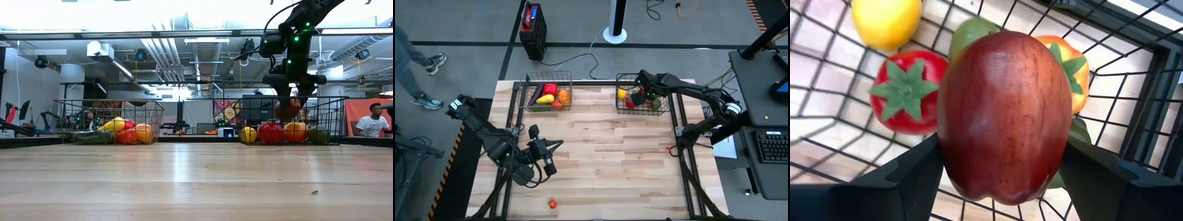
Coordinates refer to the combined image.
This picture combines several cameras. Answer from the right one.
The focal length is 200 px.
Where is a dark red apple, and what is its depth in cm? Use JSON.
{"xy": [1005, 116], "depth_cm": 7.1}
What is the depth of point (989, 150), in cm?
7.4
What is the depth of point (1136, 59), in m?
0.223
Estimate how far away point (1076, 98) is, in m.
0.163
